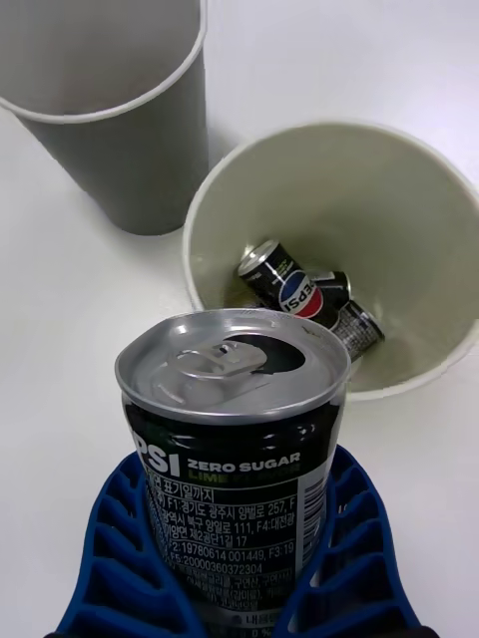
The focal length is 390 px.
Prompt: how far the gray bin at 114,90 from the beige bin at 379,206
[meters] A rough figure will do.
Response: 0.36

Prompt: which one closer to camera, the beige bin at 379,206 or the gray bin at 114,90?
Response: beige bin

